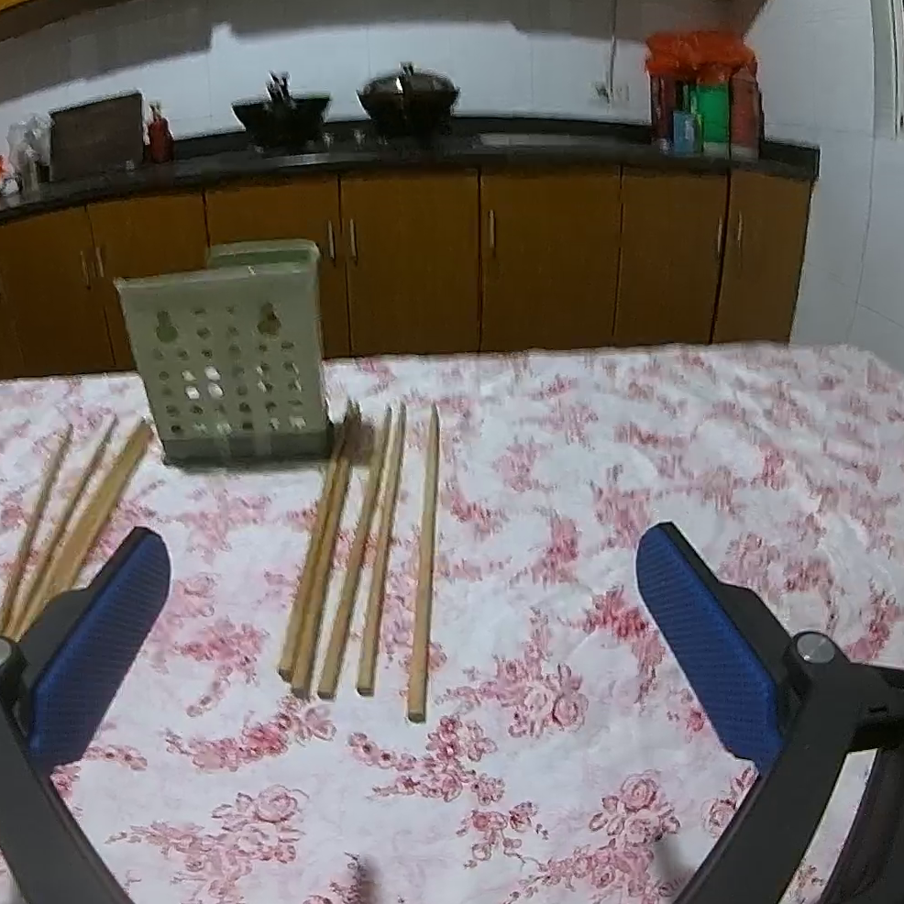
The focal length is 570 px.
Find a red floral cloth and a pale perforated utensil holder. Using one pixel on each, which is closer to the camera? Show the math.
Red floral cloth: pixel (534, 827), depth: about 16.2 cm
Pale perforated utensil holder: pixel (224, 343), depth: about 35.6 cm
Comparison: 16.2 < 35.6
Closer: red floral cloth
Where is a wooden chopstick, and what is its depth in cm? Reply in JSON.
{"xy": [381, 442], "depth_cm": 41.8}
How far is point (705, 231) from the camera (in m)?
1.532
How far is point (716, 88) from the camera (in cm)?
161.6
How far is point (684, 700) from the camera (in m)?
0.205
